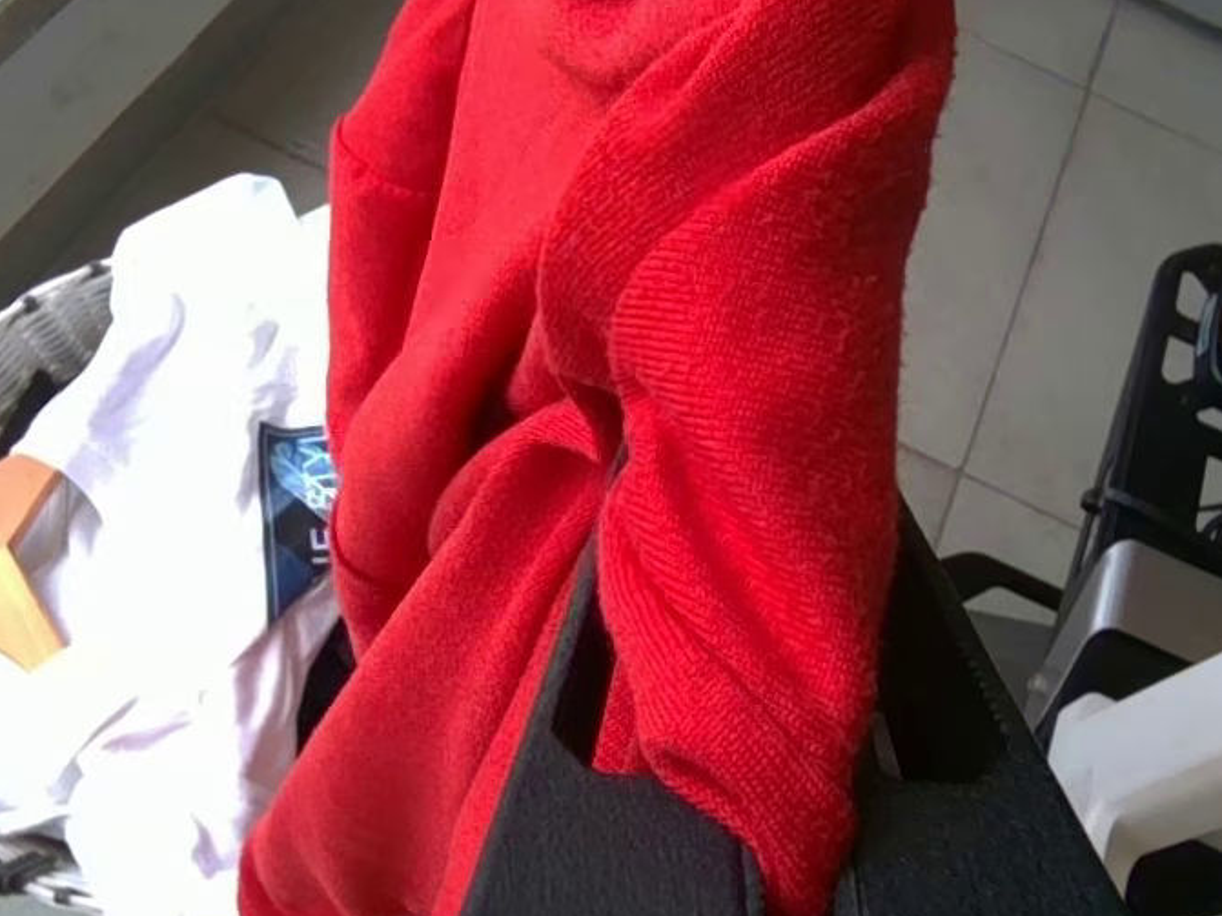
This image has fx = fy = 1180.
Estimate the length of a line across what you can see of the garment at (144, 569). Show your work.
True span ≈ 39.3 cm
Edges: (78, 864), (233, 179)
Span in the image = √((233 - 78)² + (864 - 179)²) = 702 px
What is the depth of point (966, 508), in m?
1.135
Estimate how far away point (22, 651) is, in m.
0.591
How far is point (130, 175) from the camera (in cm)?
112.7
